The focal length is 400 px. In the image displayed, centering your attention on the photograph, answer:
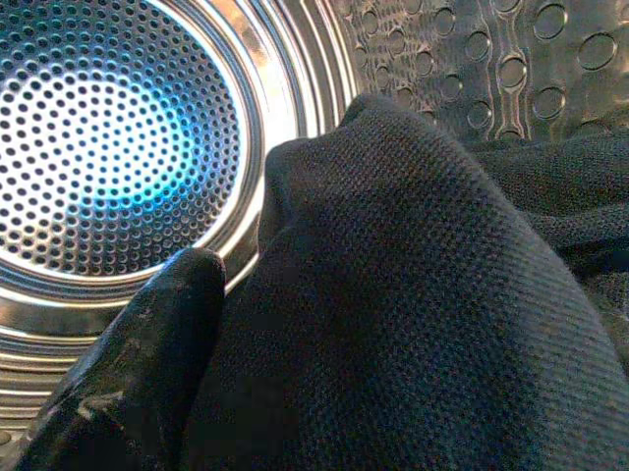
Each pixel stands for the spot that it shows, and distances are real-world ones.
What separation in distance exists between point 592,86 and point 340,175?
217 mm

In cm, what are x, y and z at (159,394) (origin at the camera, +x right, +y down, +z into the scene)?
(-2.4, 2.4, 6.2)

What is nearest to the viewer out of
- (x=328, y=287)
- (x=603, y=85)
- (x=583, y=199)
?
(x=328, y=287)

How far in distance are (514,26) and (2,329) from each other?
495 mm

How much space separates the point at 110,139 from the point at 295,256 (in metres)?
0.447

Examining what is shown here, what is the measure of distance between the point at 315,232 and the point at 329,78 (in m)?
0.461

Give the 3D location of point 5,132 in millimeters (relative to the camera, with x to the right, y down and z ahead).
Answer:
(-311, -106, 395)

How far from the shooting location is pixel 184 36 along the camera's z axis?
17.85 inches

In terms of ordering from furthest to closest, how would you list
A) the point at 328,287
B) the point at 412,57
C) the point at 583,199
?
the point at 412,57 > the point at 583,199 > the point at 328,287

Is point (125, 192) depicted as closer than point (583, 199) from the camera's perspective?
No

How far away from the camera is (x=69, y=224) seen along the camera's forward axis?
42.6cm

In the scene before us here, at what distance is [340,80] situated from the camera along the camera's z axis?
1.580 ft

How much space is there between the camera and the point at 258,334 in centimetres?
6.5

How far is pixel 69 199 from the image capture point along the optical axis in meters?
0.426

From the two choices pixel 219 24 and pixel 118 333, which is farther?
pixel 219 24

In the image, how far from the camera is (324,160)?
0.227ft

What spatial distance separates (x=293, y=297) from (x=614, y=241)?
0.210 feet

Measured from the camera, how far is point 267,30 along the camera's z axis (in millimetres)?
462

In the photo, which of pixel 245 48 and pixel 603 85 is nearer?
pixel 603 85

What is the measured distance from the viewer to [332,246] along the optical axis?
62mm

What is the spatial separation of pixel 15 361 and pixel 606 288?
44.8cm

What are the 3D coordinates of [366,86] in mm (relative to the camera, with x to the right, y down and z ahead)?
(57, -177, 464)

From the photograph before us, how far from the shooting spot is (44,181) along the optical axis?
0.415 m
